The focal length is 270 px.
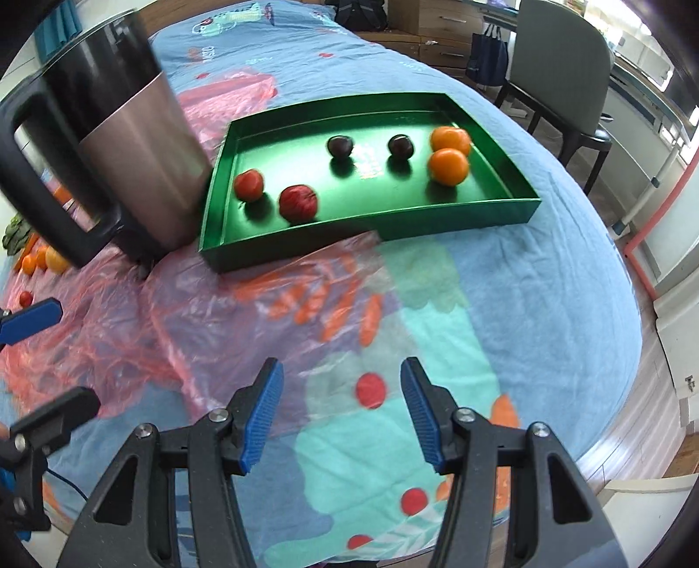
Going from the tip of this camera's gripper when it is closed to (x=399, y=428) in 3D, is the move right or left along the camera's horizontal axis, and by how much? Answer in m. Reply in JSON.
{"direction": "right", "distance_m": 0.035}

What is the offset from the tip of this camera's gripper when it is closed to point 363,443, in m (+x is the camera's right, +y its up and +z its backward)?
(0.012, -0.057, -0.020)

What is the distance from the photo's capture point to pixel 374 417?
0.155m

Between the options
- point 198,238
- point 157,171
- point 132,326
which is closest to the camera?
point 157,171

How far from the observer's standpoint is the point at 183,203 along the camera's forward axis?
20.7 cm

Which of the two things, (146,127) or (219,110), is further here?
(219,110)

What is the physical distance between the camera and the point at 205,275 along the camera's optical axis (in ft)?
0.678

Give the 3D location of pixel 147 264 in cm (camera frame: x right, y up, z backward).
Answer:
(-18.7, 2.8, -20.8)

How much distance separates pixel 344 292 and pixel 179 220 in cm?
17.0

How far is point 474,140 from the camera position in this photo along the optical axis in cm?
26.0

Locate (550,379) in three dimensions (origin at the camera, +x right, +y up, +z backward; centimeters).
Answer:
(15.2, -6.4, -14.5)

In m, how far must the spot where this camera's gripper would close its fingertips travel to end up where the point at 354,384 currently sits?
0.040

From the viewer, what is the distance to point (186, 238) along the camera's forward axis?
22.7 cm

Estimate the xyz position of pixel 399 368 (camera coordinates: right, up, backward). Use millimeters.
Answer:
(37, -49, -167)

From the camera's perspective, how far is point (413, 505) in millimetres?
129

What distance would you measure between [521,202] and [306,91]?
37.0cm

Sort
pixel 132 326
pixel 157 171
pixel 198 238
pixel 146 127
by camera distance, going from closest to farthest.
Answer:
pixel 146 127 → pixel 157 171 → pixel 132 326 → pixel 198 238

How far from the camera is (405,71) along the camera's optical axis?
0.403 m

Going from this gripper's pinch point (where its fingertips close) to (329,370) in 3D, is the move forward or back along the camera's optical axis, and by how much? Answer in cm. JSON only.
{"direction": "forward", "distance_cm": 3.7}

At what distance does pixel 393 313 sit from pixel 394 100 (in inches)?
11.60

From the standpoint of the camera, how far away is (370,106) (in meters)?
0.295

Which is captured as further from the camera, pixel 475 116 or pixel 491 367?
pixel 475 116

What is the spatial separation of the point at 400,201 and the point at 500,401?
0.184 meters

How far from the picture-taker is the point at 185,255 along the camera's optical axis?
21.3 cm

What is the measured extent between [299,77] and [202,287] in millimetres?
456

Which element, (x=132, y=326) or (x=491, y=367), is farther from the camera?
(x=132, y=326)

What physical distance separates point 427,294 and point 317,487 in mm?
152
